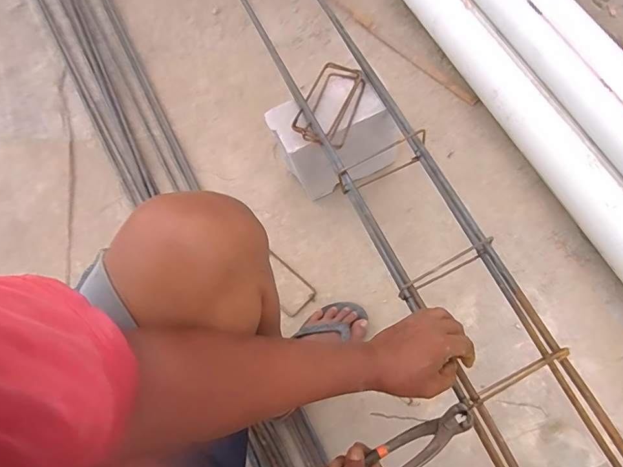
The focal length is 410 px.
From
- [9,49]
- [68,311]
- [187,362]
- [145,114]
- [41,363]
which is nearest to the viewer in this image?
[41,363]

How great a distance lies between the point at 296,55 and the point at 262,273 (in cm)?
79.4

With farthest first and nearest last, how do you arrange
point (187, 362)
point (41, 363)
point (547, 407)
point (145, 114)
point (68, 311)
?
point (145, 114), point (547, 407), point (187, 362), point (68, 311), point (41, 363)

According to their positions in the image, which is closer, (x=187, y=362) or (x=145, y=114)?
(x=187, y=362)

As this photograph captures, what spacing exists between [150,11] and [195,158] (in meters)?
0.547

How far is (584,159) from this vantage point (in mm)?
694

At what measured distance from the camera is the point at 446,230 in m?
0.817

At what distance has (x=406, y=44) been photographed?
3.316 ft

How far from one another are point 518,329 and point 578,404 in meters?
0.240

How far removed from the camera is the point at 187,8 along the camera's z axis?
1198 millimetres

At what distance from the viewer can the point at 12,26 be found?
1.325 metres

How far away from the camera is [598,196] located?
26.95 inches

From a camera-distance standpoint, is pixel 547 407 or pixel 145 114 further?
pixel 145 114

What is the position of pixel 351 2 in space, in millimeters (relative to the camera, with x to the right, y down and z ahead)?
(109, -609, 1082)

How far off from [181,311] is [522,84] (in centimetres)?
74.0

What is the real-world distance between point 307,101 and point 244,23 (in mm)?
548

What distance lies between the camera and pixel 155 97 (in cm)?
109.6

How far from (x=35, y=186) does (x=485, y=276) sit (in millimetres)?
1034

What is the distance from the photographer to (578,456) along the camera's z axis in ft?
1.981

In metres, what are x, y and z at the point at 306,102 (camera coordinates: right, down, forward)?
(-0.006, -0.221, 0.702)

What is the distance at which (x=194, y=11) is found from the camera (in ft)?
3.866

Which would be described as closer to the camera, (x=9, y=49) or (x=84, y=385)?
(x=84, y=385)

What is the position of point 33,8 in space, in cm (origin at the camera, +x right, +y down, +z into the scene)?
(-81.7, -67.1, 134.5)
